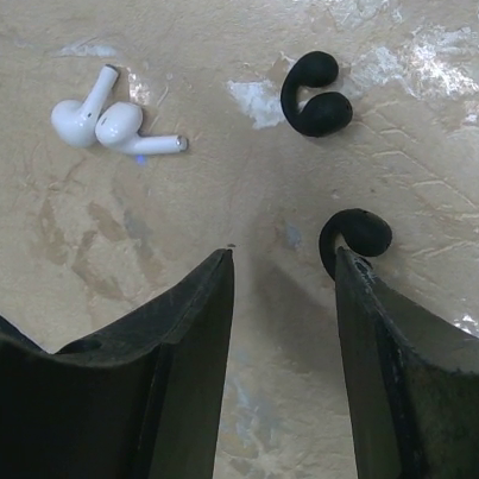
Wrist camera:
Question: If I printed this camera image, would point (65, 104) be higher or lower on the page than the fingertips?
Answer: higher

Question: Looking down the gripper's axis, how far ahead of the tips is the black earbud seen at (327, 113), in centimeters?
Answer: 3.2 cm

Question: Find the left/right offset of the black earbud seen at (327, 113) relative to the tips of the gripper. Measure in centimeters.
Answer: 1.4 cm right

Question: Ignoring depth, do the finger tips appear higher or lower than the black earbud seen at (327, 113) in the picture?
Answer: lower

